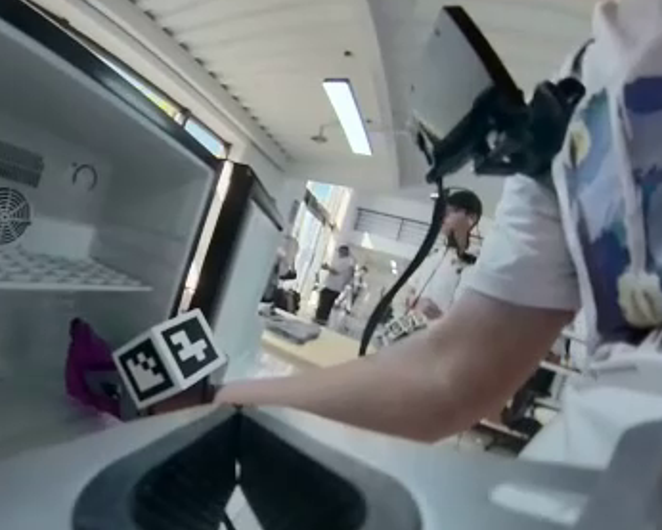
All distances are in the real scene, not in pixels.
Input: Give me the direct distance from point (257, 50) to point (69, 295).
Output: 2.567 m
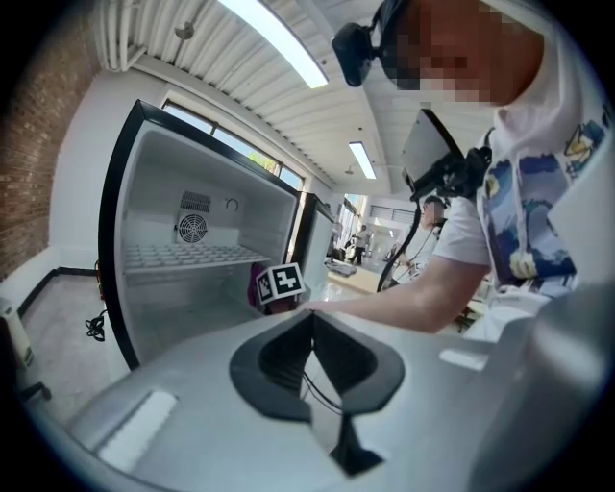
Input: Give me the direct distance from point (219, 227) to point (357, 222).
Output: 4.468 m
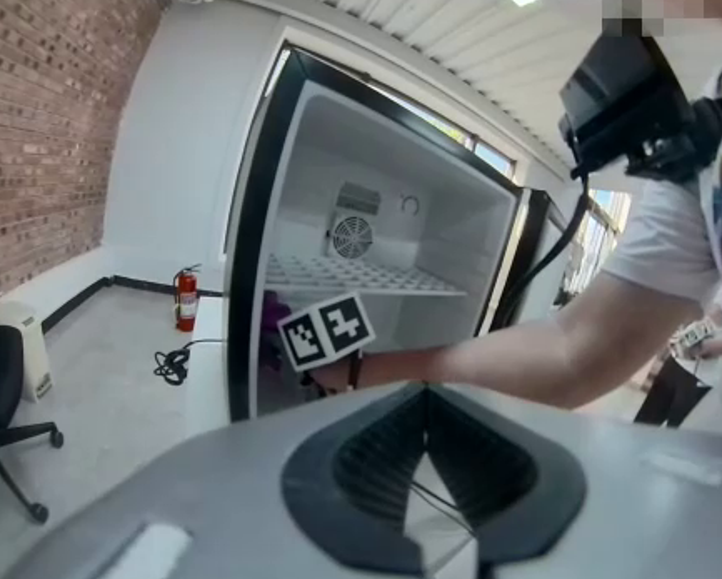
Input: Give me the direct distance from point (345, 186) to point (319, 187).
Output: 0.045 m
